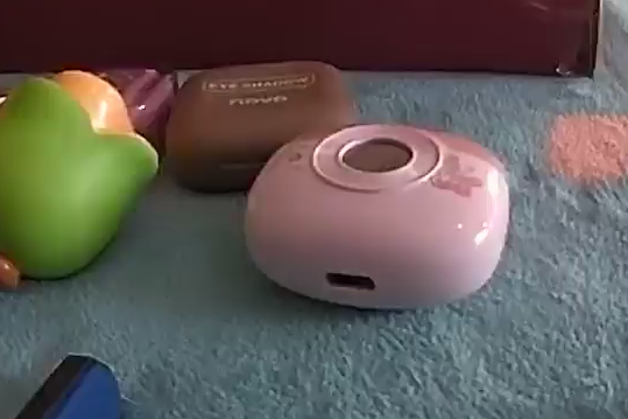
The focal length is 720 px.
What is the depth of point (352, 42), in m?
0.231
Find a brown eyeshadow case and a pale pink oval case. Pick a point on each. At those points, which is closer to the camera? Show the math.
Brown eyeshadow case: pixel (260, 125), depth ≈ 16.6 cm
Pale pink oval case: pixel (379, 215), depth ≈ 12.4 cm
Depths: 12.4 < 16.6
Closer: pale pink oval case
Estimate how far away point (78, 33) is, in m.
0.225
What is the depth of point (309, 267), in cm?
12.5
